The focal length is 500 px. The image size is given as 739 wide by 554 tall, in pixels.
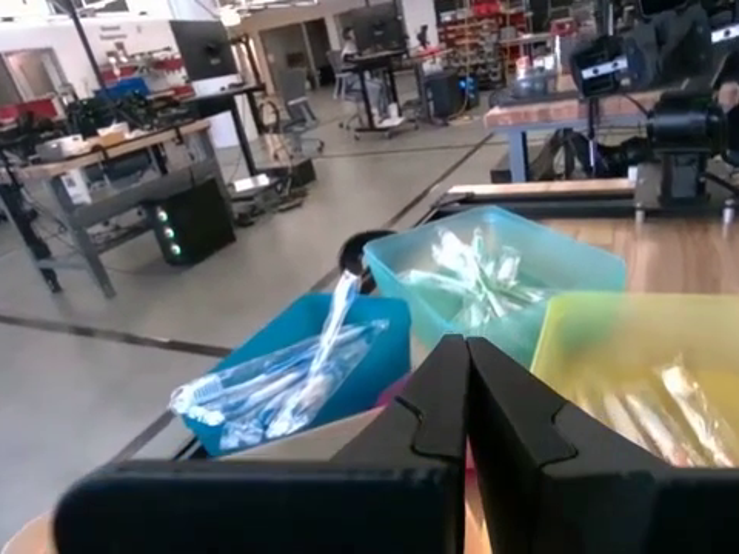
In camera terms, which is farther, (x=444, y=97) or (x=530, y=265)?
(x=444, y=97)

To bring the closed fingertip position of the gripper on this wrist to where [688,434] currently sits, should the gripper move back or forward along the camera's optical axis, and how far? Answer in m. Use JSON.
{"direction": "forward", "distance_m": 0.213}

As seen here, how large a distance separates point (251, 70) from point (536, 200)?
5.140m

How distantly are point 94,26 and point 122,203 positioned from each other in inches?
78.33

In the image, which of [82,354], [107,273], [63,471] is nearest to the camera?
[63,471]

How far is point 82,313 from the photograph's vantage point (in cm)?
325.4

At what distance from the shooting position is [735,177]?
643 millimetres

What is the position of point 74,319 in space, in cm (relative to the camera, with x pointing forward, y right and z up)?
(317.5, -176.7, -25.7)

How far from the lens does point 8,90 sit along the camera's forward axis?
14.113 feet

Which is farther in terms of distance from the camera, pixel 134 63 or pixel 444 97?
pixel 444 97

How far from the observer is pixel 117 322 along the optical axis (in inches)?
118.82

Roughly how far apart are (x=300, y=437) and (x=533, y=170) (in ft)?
6.048

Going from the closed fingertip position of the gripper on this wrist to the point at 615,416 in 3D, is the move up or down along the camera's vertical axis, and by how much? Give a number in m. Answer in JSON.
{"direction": "down", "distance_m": 0.083}

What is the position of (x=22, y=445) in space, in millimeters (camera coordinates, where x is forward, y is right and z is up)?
(2071, -1350, -661)

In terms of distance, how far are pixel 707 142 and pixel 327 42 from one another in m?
5.642

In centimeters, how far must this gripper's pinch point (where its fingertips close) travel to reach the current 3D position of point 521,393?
3.3

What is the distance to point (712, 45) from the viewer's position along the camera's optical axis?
44.1 centimetres

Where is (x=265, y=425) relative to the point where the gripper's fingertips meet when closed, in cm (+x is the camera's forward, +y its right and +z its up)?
(24.1, -9.1, -8.2)

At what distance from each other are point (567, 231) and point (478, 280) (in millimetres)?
257

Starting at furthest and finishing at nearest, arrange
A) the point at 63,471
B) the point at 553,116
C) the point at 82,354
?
the point at 82,354 → the point at 63,471 → the point at 553,116

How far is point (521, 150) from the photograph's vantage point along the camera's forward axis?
1.735 meters

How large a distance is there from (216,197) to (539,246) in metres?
3.602

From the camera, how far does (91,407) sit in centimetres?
222.2

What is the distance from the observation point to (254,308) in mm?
2799

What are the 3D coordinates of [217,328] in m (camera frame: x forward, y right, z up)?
(2.654, -0.772, -0.267)

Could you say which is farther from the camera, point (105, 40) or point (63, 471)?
point (105, 40)

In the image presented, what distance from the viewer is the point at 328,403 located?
36.2 centimetres
